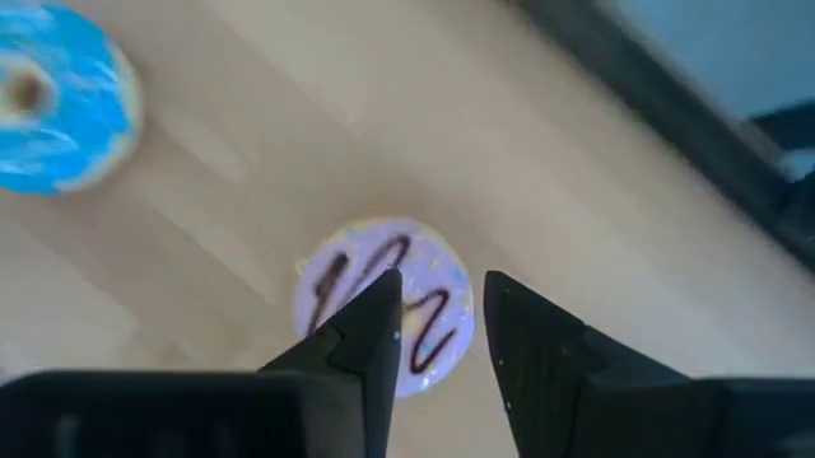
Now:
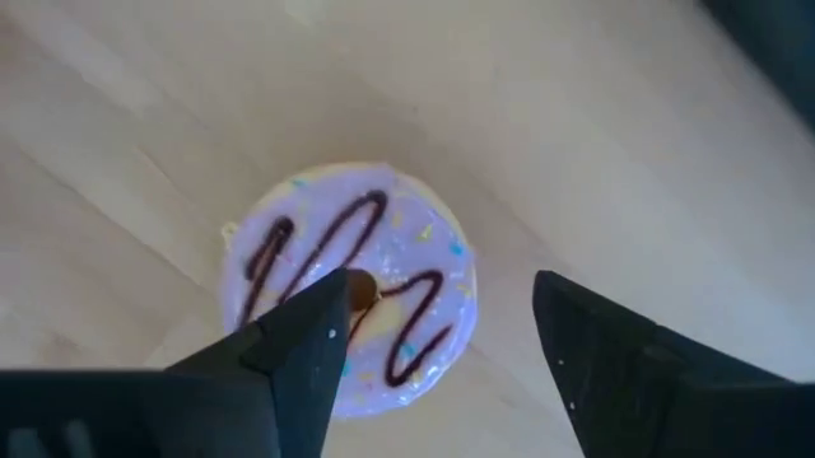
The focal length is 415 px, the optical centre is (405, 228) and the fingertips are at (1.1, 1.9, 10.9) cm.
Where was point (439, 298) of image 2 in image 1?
[446, 309]
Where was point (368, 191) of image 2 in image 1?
[397, 235]
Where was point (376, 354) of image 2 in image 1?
[403, 350]
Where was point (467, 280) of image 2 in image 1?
[466, 296]
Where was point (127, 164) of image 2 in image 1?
[229, 218]
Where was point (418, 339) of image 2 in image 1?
[432, 339]
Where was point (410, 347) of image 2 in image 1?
[427, 345]
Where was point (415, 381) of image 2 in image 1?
[431, 370]
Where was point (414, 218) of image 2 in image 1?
[428, 252]
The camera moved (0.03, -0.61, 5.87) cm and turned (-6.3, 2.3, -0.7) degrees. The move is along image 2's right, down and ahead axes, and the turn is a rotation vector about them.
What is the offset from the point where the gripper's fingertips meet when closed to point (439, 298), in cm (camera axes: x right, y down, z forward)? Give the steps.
Same point in image 1: (446, 309)
Lens distortion: small
With the camera's turn undone = (446, 309) rotated by (6.3, -2.3, 0.7) degrees = (428, 263)
Shift in y = 263 − 298 = -35 px
Pixels from centre = 263 − 228 = 35 px
Depth = (focal length × move down − pixels from centre × move ahead) / shift = (415 × (-0.61) − 35 × 5.87) / (-35) = (-253.15 − 205.45) / (-35) = -458.6 / (-35) = 13.1 cm
Right of the camera = (x − centre x) × depth / focal length = (439 − 405) × 13.1 / 415 = 1.1 cm
Down from the camera = (y − centre y) × depth / focal length = (298 − 228) × 13.1 / 415 = 2.2 cm
From the fingertips = (right, down, depth) − fingertips = (1.1, 2.2, 13.1) − (1.1, 1.9, 10.9) = (0.0, 0.3, 2.2) cm
Between the fingers? no
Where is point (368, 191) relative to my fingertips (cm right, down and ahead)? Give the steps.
Same point in image 1: (397, 235)
Lens distortion: small, but the point shifts too little to triangulate reliably
Depth ≈ 12.1 cm
Right of the camera = (x − centre x) × depth / focal length = (368 − 405) × 12.1 / 415 = -1.1 cm
Down from the camera = (y − centre y) × depth / focal length = (191 − 228) × 12.1 / 415 = -1.1 cm
From the fingertips = (right, down, depth) − fingertips = (-1.1, -1.1, 12.1) − (1.1, 1.9, 10.9) = (-2.2, -3.0, 1.2) cm
Between the fingers? no
